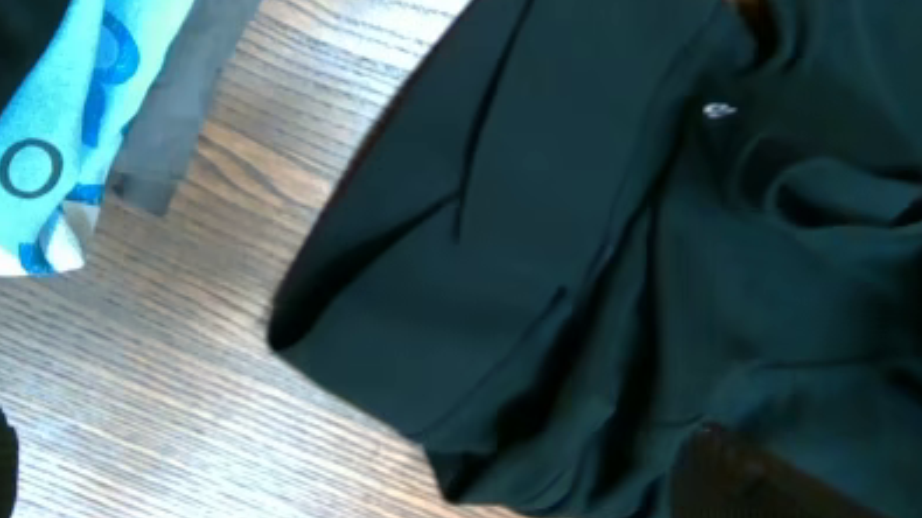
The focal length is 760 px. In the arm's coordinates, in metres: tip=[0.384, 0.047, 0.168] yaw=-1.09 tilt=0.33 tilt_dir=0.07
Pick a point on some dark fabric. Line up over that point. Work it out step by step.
Dark fabric: at (657, 215)
Going straight down, the gripper lands at: (280, 199)
Gap right in the image: about 0.139 m
Gap up in the image: about -0.007 m
Image right, in the arm's axes = (cos(yaw), sin(yaw)) = (cos(-1.09), sin(-1.09)) = (0.462, -0.887)
Image up, in the arm's axes = (-sin(yaw), cos(yaw)) = (0.887, 0.462)
Move = gap right * image right + gap up * image up = 0.139 * (0.462, -0.887) + (-0.007) * (0.887, 0.462) = (0.058, -0.127) m
New position = tip + move = (0.384, 0.047) + (0.058, -0.127) = (0.442, -0.080) m
Distance to move = sqrt(0.058^2 + (-0.127)^2) = 0.140 m
Already lined up (within 0.02 m)? 0.140 >= 0.02, so no
